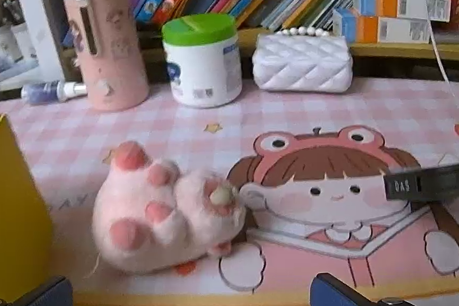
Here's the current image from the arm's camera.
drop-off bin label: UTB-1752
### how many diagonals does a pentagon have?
five

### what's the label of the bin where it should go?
UTB-1752

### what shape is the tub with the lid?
it's roughly cylindrical.

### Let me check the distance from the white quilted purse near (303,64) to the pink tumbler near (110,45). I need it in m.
0.24 m.

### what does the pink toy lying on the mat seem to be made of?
it looks like it's made of soft, fuzzy plush fabric.

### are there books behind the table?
yes, there are

